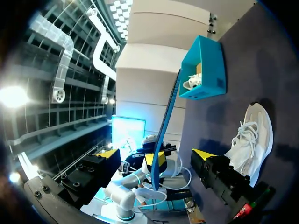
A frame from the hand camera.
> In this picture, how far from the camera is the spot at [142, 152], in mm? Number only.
280
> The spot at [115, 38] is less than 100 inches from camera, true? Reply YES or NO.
NO
